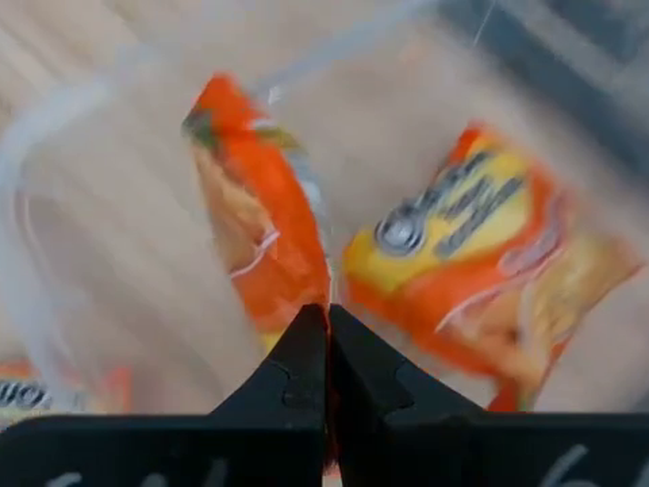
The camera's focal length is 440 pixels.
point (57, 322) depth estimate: 25.4 cm
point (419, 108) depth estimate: 26.7 cm
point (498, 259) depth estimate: 21.5 cm
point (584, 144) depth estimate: 26.5 cm
